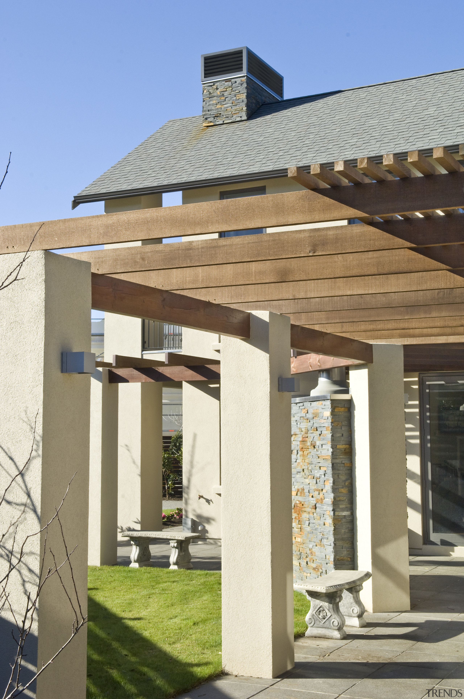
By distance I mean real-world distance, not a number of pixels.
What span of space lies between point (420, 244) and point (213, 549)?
965 centimetres

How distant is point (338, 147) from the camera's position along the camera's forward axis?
1261 cm

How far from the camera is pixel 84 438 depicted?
4215 millimetres

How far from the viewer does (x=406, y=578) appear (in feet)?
28.0

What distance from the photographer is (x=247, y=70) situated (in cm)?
1580

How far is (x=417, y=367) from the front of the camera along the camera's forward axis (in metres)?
12.2

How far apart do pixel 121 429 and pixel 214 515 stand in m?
2.73

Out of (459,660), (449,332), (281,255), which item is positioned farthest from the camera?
(449,332)

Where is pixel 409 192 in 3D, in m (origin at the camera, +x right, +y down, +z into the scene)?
(1.03, -0.91, 4.04)

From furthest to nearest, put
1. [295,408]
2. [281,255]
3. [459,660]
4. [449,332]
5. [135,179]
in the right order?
[135,179] > [295,408] > [449,332] > [459,660] > [281,255]

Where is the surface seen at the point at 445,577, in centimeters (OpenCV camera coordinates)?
(317, 339, 1039)

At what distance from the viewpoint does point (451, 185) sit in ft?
13.0

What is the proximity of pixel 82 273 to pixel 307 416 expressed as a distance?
5.92 metres

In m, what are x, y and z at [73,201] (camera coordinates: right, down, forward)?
(-3.36, -3.12, 14.78)

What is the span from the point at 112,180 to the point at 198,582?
28.1 ft

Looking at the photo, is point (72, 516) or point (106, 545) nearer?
point (72, 516)

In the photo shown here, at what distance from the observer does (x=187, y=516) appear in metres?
14.2

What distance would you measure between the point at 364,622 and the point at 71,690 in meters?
4.57

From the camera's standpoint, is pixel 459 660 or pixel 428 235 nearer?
pixel 428 235

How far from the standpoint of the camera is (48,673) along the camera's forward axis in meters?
3.81

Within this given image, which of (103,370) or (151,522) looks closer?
(103,370)

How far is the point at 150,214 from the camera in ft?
15.9

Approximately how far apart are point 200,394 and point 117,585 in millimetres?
5151
